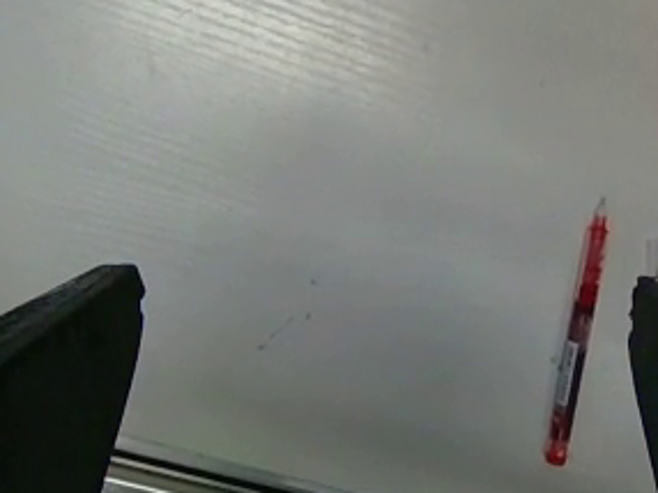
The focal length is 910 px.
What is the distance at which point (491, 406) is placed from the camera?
0.412 meters

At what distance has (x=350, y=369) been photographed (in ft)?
1.340

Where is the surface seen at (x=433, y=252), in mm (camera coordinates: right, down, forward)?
(47, 2, 400)

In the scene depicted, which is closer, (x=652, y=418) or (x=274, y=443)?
(x=652, y=418)

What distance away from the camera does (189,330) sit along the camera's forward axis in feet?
1.328

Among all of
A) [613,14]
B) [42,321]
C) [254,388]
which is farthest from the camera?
[254,388]

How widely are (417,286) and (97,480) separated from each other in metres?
0.274

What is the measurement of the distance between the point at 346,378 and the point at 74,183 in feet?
0.475

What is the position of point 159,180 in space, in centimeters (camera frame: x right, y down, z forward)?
(-7.1, -2.8, 39.4)

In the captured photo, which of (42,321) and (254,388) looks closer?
(42,321)

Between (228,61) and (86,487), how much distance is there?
0.907ft

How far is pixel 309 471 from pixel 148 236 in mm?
127

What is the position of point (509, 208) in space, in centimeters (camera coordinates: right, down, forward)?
(8.0, -1.7, 39.6)

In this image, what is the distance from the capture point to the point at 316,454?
0.415 metres

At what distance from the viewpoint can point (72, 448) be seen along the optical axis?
12.7 cm

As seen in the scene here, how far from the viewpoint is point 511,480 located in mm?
418

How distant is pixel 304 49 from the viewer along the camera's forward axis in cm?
38.5

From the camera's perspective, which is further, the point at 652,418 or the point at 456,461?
the point at 456,461

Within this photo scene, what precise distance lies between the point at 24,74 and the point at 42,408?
0.978 feet

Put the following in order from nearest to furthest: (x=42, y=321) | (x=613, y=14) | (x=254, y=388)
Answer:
(x=42, y=321)
(x=613, y=14)
(x=254, y=388)

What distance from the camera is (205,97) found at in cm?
38.8

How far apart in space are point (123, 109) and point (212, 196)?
52mm

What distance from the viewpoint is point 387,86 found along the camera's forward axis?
38.7 centimetres
